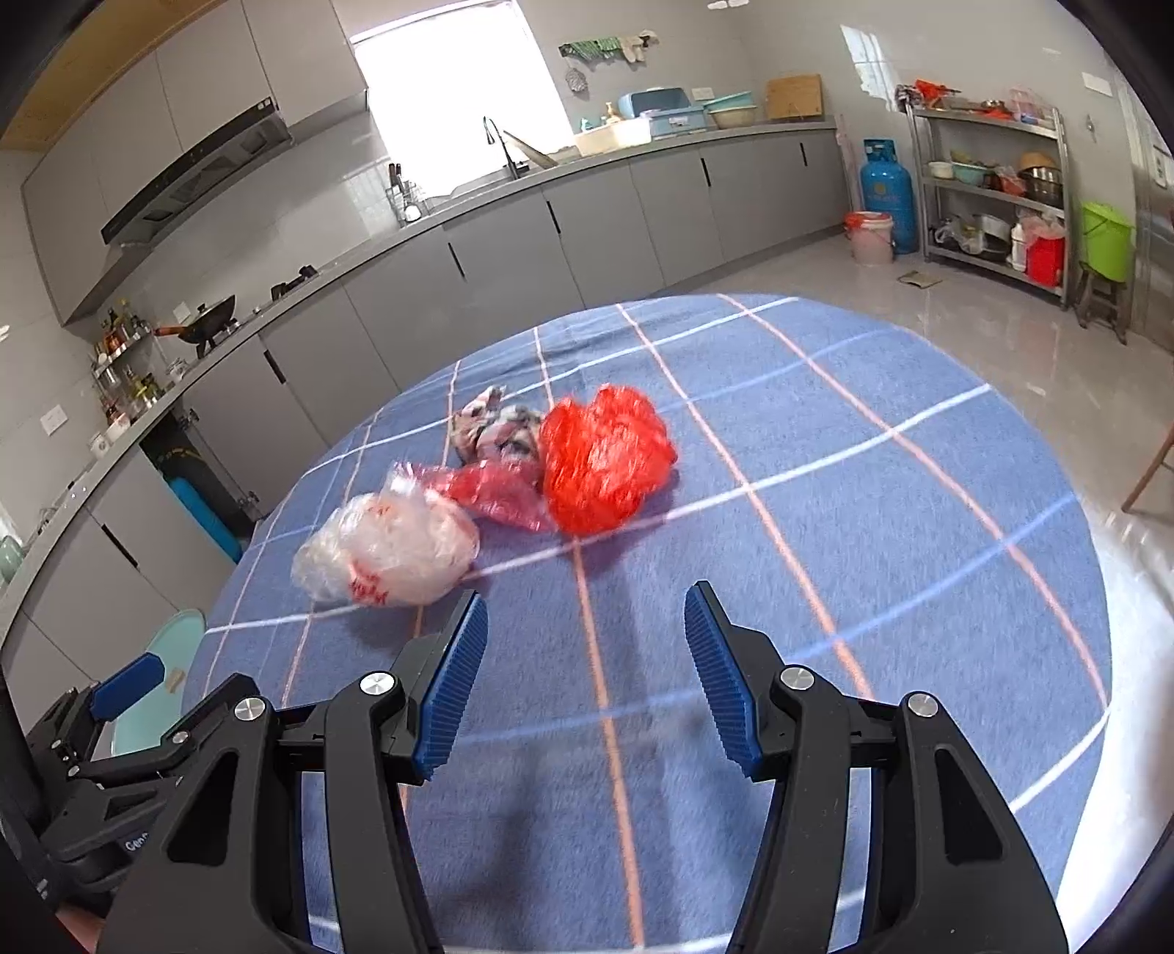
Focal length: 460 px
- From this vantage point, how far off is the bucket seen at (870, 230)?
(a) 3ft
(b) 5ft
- (b)
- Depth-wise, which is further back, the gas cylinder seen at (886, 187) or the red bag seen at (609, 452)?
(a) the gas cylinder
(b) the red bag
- (a)
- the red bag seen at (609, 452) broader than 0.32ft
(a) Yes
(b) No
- (b)
